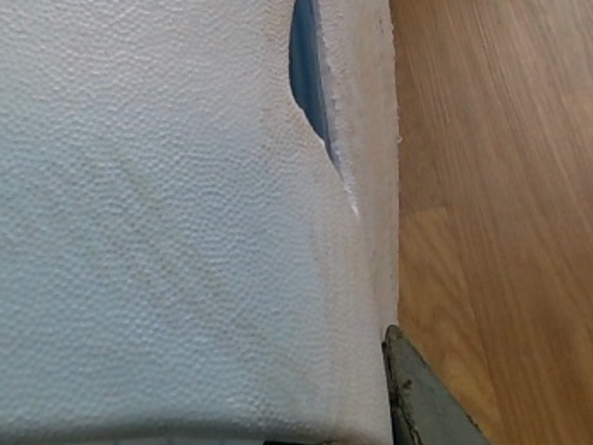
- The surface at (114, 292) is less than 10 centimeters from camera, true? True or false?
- True
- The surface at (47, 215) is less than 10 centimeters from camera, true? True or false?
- True
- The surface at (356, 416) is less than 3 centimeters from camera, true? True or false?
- False
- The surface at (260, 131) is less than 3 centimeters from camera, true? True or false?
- False
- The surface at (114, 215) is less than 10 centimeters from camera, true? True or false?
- True
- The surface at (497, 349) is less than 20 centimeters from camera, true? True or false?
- False
